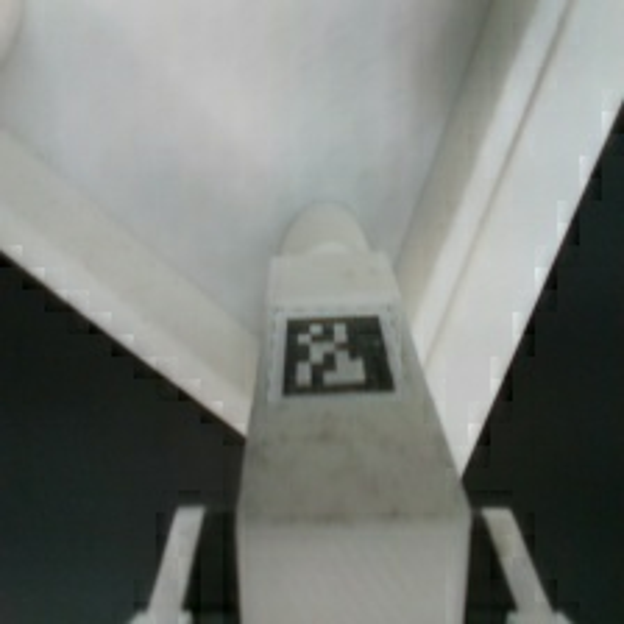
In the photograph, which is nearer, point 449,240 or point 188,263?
point 449,240

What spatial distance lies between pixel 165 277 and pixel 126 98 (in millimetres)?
31

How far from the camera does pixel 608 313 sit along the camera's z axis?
0.511 ft

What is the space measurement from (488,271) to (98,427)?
5.14 inches

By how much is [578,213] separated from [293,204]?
0.095 m

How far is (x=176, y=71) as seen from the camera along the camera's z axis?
5.12 inches

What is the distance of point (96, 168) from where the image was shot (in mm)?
134

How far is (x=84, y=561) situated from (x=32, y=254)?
0.082 meters

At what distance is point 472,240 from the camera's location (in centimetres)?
11.9

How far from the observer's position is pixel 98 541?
0.163 m

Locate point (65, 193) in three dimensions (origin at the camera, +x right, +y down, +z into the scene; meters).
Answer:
(-0.074, -0.019, 0.130)

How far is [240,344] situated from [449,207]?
67mm

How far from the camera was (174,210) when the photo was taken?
13.8 cm

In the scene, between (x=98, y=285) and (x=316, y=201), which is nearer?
(x=98, y=285)

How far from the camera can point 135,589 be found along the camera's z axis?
0.168 meters

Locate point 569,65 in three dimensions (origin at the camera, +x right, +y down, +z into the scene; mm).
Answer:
(63, -34, 111)

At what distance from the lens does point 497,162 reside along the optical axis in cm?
11.5

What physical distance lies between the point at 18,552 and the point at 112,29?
0.115 metres

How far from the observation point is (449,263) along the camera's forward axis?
0.394 feet

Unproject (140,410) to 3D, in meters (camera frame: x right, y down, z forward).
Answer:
(-0.061, 0.020, 0.153)

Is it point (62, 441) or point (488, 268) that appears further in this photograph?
point (62, 441)
